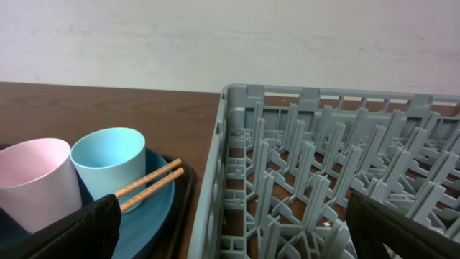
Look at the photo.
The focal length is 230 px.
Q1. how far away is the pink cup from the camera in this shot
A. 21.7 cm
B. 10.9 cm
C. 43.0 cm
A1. A.

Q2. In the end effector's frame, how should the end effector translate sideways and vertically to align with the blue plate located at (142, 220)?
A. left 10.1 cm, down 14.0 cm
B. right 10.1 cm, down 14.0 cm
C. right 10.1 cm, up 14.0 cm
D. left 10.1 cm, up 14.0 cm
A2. A.

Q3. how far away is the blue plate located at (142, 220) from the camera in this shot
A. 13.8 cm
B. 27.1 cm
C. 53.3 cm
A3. B.

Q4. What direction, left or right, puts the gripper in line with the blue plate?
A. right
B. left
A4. B.

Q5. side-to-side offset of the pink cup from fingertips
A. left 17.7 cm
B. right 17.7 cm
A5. A.

